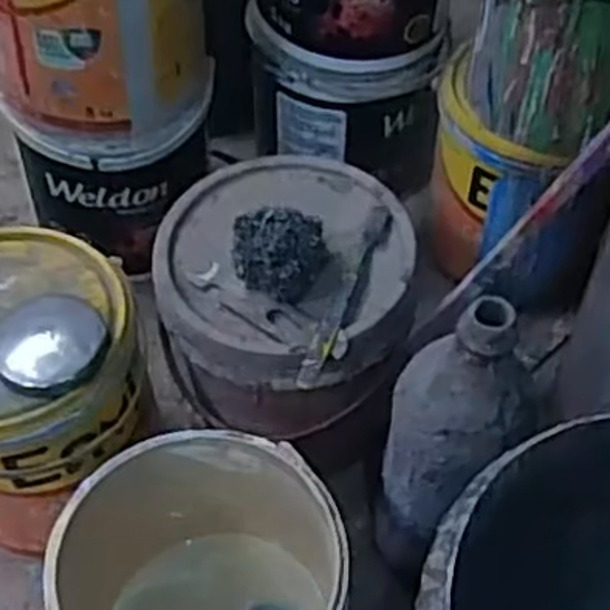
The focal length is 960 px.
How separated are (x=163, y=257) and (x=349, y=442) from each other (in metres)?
0.231

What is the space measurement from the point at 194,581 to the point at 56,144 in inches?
14.67

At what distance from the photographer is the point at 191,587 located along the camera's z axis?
77.1 cm

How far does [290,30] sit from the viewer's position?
0.837 metres

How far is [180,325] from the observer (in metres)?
0.673

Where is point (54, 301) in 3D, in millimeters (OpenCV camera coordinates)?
(-170, -1, 675)

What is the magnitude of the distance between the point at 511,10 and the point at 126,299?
1.138 feet

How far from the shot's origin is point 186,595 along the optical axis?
0.770 m

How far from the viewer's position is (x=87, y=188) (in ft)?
2.837

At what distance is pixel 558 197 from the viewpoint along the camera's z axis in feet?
2.193

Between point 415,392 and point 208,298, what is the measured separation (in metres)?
0.173

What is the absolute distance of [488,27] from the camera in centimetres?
74.0

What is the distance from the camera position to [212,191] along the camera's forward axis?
0.758 meters

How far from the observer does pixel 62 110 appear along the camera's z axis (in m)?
0.785

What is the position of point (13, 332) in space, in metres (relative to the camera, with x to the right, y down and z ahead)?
(-0.197, 0.020, 0.667)

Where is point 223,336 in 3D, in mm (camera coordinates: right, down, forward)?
(-54, 23, 653)
